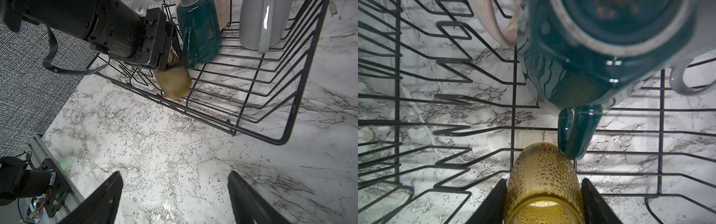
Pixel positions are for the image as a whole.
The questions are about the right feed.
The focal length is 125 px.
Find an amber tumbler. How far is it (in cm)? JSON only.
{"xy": [544, 198], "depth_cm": 7.2}
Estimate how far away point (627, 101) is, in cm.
17.8
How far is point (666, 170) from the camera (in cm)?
18.0
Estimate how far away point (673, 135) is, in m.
0.179
